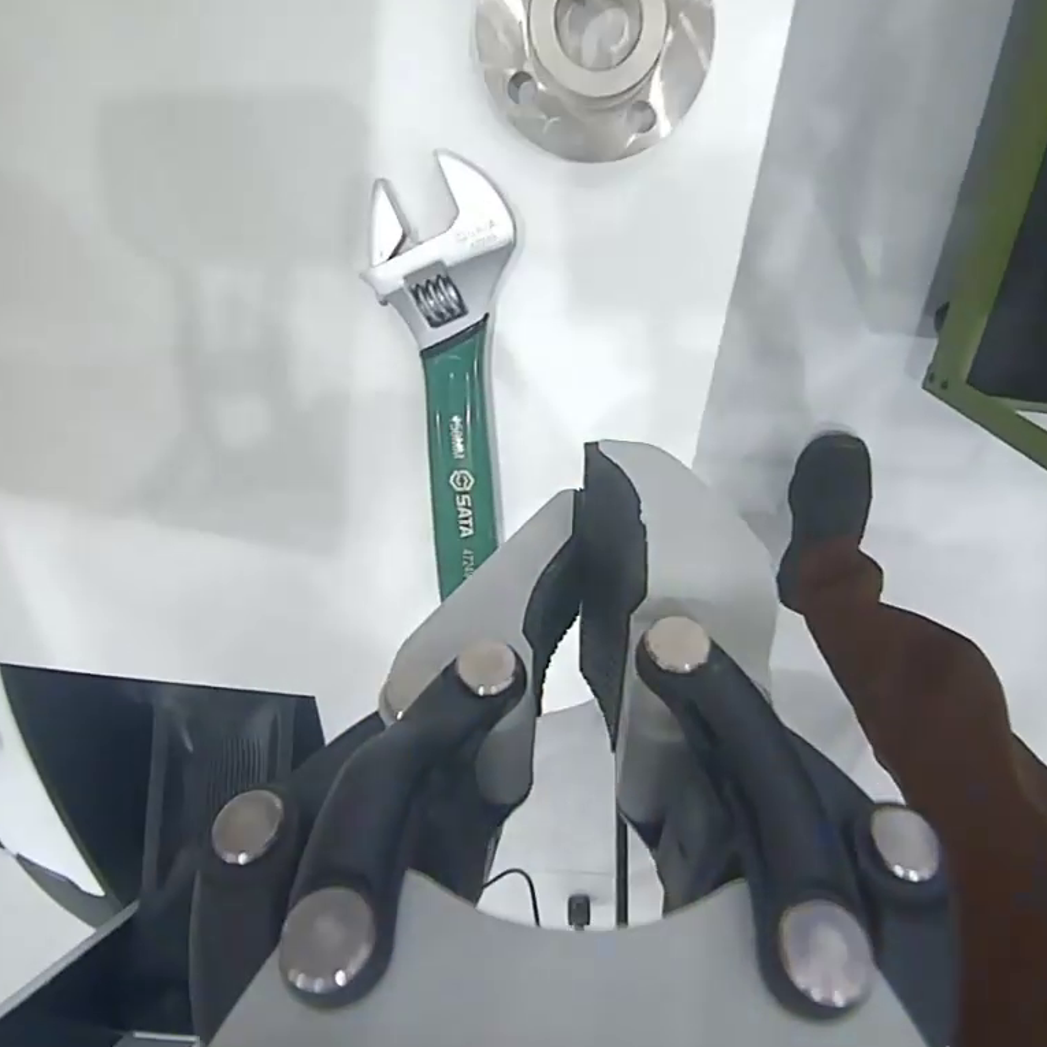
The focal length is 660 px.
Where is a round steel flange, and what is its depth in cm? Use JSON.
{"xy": [594, 0], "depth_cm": 13.9}
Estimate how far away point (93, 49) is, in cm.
15.4
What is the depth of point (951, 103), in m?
0.686
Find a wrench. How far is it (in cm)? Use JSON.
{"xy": [435, 281], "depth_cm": 17.3}
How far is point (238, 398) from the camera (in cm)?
19.7
